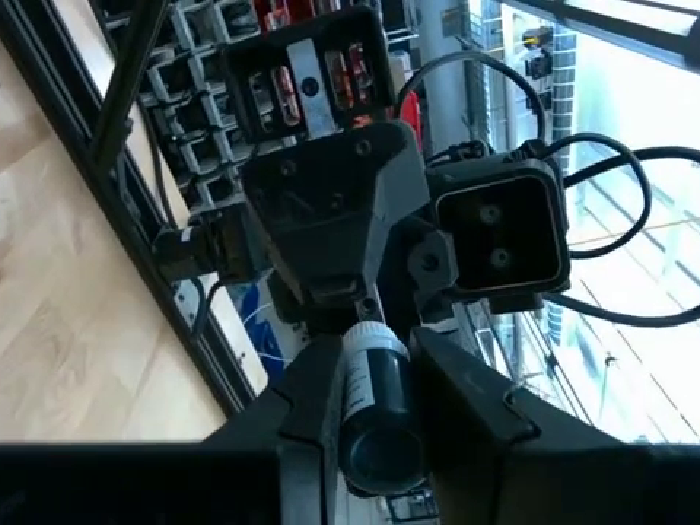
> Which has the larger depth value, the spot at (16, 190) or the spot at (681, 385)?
the spot at (681, 385)
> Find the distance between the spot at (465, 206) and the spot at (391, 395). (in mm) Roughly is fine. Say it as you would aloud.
one hundred twenty-eight millimetres
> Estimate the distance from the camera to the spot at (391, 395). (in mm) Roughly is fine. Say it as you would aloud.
eighty-four millimetres
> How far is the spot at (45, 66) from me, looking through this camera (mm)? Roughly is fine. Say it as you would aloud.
three hundred eighty-nine millimetres
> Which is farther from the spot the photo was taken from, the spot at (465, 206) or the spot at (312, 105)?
the spot at (465, 206)
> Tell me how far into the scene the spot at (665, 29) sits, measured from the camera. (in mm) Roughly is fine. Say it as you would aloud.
three thousand one hundred eighty-four millimetres
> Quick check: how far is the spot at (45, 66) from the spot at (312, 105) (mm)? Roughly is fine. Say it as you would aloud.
three hundred forty-eight millimetres
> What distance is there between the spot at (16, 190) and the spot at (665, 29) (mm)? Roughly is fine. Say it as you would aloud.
three thousand nine hundred fifty-seven millimetres
